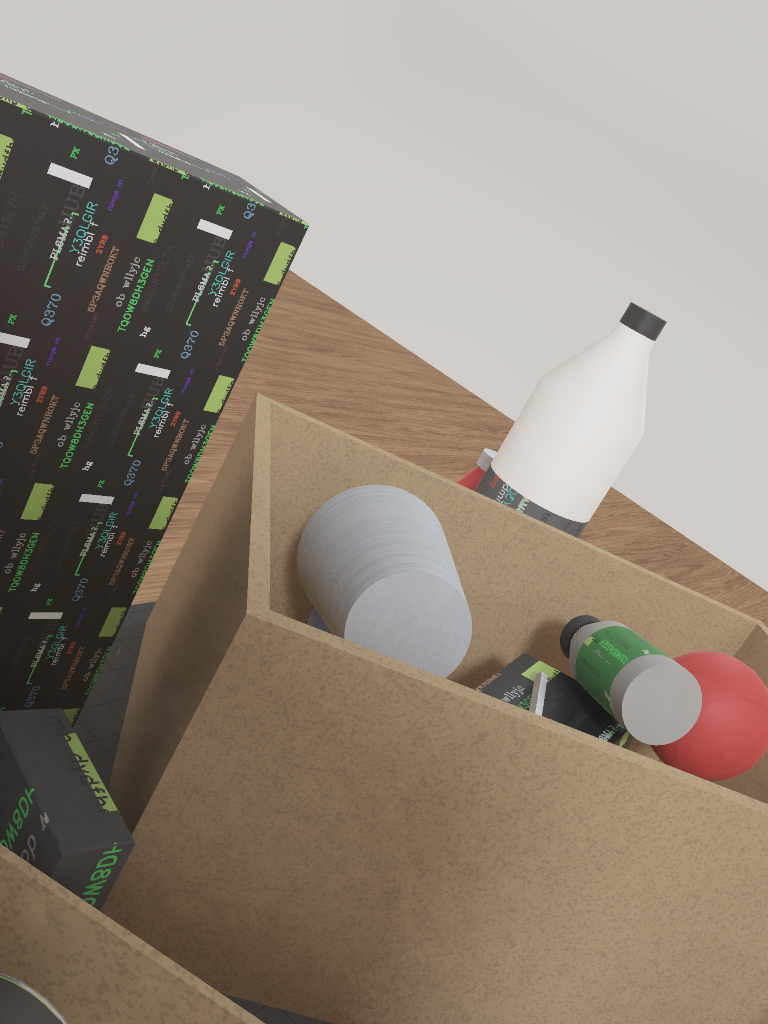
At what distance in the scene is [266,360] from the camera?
397.8 centimetres

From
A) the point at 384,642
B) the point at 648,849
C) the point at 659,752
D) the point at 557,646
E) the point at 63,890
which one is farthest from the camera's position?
the point at 557,646

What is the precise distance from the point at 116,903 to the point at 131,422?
0.189 meters

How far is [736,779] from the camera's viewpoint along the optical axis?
628 millimetres

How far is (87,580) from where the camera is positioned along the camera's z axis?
41.8 centimetres

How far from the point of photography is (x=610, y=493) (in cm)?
495.6

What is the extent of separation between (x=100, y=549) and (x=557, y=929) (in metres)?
0.251

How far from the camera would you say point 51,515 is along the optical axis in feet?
1.269

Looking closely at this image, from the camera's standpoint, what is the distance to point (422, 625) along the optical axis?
17.81 inches

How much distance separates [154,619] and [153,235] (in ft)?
0.993

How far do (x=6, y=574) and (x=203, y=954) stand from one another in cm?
17.4

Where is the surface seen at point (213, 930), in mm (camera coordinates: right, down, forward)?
(-69, 169, 396)

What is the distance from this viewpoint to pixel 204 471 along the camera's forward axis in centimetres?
264.4

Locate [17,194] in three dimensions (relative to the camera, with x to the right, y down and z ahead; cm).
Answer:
(-11.5, -9.9, 30.7)

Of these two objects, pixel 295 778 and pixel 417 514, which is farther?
pixel 417 514

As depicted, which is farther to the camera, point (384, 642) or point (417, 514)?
point (417, 514)

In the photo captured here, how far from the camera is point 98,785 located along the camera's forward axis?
35.9 centimetres
